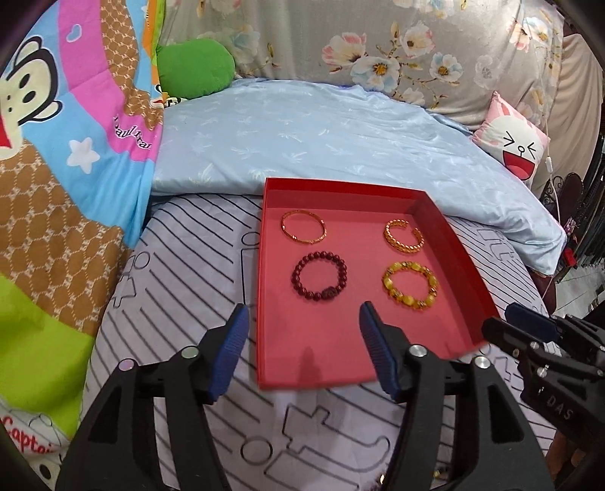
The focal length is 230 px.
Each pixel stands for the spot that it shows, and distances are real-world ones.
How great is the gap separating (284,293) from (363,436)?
6.24 inches

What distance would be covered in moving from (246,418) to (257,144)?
395 mm

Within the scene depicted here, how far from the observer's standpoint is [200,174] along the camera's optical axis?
0.984 ft

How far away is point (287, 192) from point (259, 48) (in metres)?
0.85

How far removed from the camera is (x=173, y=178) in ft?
0.96

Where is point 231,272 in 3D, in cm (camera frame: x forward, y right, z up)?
(24.2, -7.6, -2.9)

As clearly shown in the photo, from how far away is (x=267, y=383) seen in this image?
5.03 inches

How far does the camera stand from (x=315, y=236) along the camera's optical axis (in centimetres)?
29.1

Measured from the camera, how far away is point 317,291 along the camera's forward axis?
0.778ft

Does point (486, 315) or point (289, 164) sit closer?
point (486, 315)

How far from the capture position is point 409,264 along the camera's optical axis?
26.8 centimetres

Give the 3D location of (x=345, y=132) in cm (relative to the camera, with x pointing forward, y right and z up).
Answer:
(47.5, 9.7, 25.6)

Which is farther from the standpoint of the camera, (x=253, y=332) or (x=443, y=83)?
(x=443, y=83)

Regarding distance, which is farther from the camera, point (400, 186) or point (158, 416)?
point (400, 186)

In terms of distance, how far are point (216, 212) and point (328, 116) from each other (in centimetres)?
42.5

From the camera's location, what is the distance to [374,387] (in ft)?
0.56

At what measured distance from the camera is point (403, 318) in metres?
0.22
